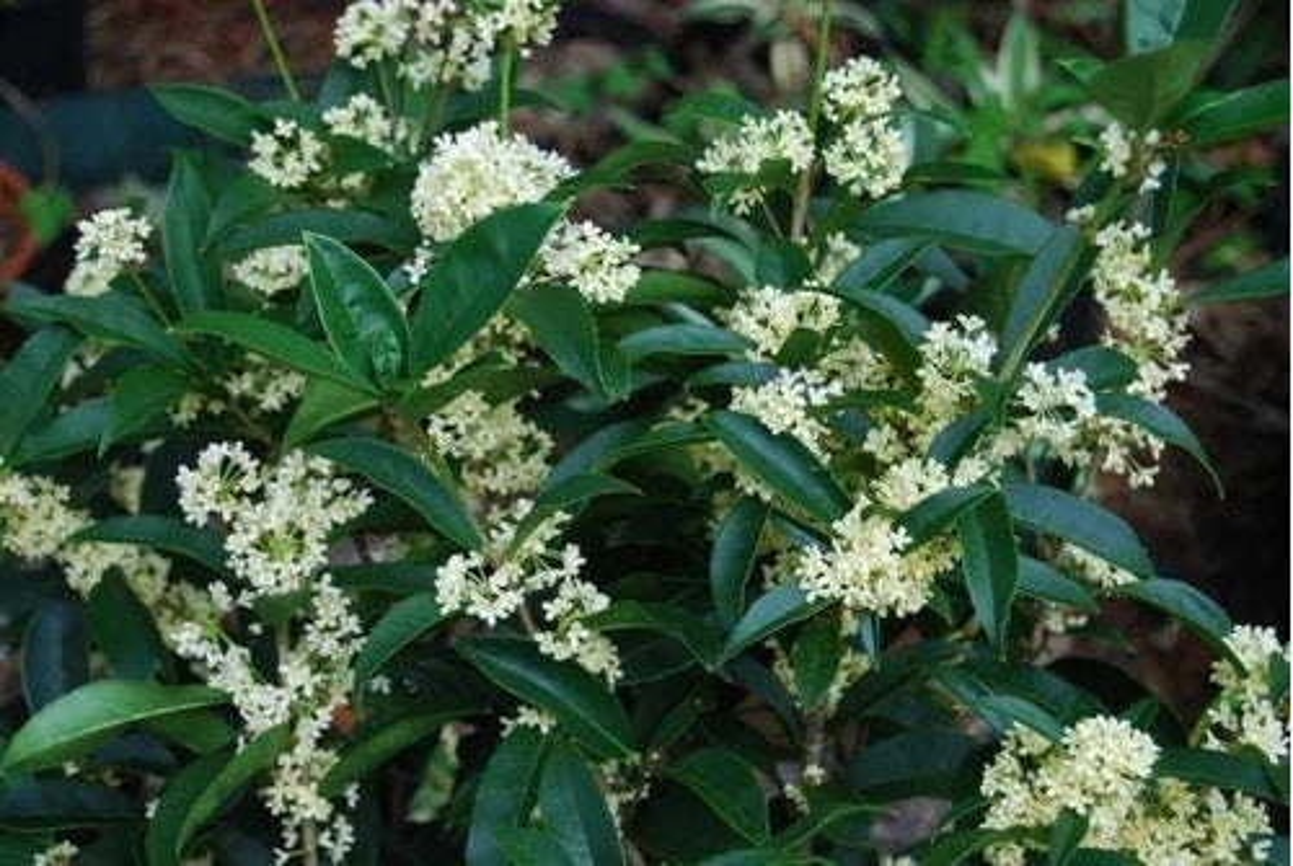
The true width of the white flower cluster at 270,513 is 0.06 meters.
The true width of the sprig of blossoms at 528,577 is 0.05 meters.
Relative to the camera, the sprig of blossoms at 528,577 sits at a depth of 1.23 meters.
